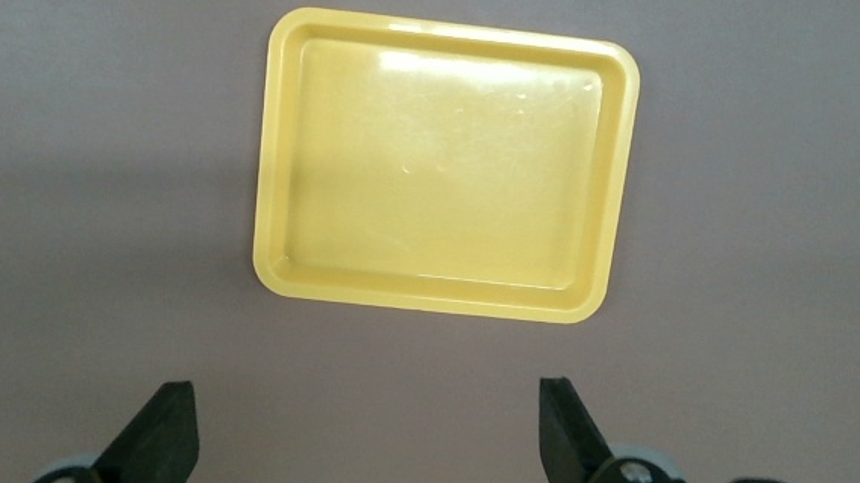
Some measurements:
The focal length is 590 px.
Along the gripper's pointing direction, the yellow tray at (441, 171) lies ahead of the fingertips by 40.1 centimetres.
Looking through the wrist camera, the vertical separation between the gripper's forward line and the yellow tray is 1.9 centimetres up.
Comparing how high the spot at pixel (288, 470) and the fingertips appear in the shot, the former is lower.
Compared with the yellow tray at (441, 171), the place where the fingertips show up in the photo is lower.
